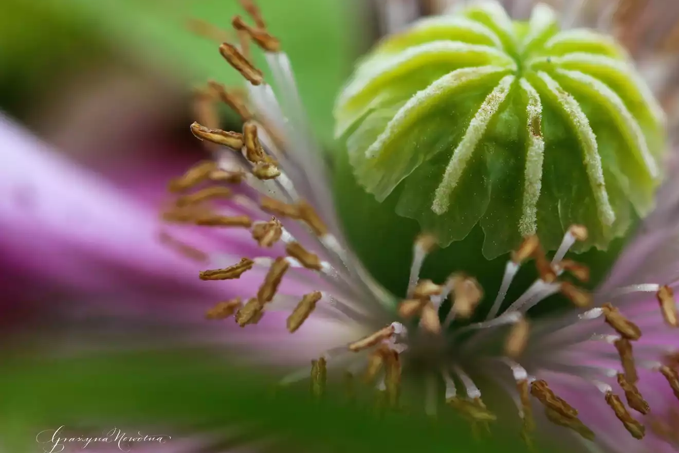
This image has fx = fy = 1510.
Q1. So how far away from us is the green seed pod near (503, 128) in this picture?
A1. 7.0cm

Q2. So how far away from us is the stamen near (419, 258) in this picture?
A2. 7.0cm

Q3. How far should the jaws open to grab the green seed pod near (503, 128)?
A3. 1.6cm

